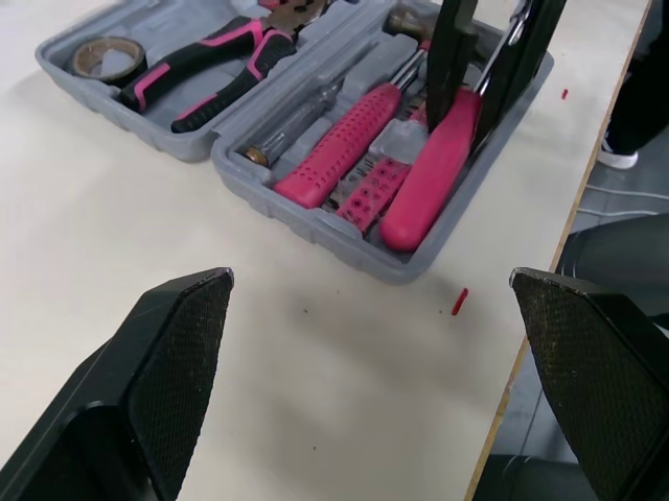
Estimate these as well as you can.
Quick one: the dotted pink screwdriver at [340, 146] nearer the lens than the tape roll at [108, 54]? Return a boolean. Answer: True
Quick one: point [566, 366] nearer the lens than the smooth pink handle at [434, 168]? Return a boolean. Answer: True
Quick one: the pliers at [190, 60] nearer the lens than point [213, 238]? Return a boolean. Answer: False
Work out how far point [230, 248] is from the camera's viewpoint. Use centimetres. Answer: The depth is 19.5 centimetres.
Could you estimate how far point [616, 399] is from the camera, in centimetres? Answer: 6.6 centimetres, roughly.
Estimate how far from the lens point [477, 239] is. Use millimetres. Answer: Point [477, 239] sits about 211 millimetres away.
